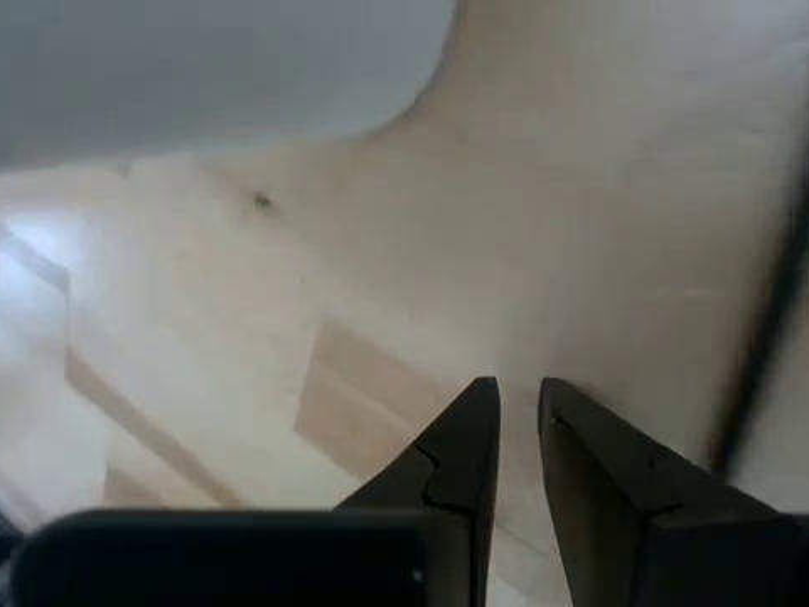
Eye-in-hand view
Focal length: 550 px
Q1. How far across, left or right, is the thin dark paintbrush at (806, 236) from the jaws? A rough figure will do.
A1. right 0.04 m

